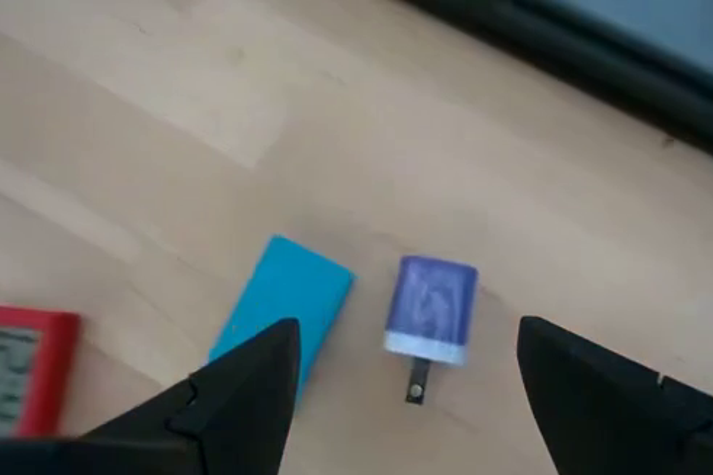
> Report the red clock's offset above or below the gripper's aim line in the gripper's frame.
Looks like 1.3 inches down.
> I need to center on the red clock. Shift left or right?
I'd say left.
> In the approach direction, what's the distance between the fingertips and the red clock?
2.2 inches.
